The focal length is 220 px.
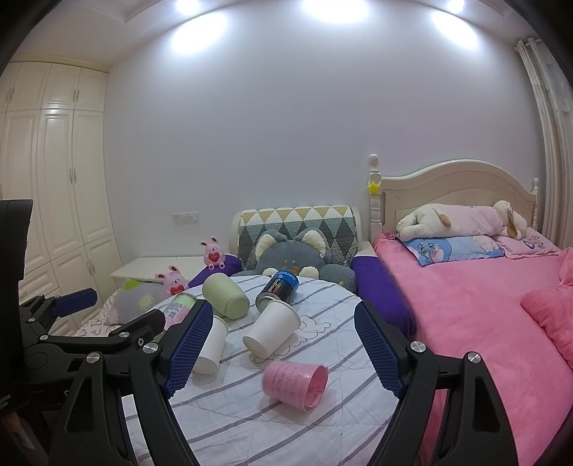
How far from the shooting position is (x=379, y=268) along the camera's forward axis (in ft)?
2.997

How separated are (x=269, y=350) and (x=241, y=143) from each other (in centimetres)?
125.1

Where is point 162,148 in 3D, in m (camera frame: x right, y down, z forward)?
(-0.881, -0.716, 1.335)

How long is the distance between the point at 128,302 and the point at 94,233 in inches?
37.46

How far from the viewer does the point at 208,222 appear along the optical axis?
4.826ft

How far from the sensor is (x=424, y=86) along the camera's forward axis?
911 millimetres

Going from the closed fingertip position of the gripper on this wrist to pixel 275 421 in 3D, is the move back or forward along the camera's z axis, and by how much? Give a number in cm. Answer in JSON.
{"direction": "forward", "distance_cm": 8.4}

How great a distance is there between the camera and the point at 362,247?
1.164 m

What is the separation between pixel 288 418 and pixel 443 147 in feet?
5.109

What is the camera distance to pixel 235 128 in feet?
4.010

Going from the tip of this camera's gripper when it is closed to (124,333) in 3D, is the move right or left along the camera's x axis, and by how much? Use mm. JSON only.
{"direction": "left", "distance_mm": 96}

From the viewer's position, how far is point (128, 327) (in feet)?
0.352

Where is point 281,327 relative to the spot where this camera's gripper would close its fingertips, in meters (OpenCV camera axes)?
(-0.004, 0.096, 0.214)

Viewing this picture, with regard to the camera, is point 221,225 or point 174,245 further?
point 174,245

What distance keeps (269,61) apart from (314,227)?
1.105 meters

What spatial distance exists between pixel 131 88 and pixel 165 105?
0.543m

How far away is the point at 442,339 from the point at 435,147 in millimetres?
1180

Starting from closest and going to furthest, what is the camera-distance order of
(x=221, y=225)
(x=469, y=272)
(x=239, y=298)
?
(x=239, y=298) < (x=469, y=272) < (x=221, y=225)

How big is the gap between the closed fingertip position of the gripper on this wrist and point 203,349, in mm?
236

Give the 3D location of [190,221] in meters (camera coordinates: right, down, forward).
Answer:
(-0.666, -0.175, 1.496)

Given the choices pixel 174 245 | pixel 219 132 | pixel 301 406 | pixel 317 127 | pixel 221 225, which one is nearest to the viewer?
pixel 301 406

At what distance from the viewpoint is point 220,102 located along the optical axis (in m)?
1.174

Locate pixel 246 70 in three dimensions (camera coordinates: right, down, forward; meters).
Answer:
(-0.233, -1.129, 1.075)

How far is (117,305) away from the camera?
106.2cm

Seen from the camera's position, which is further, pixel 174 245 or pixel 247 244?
pixel 174 245

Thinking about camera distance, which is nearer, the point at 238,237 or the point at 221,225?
the point at 238,237

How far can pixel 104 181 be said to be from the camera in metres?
1.511
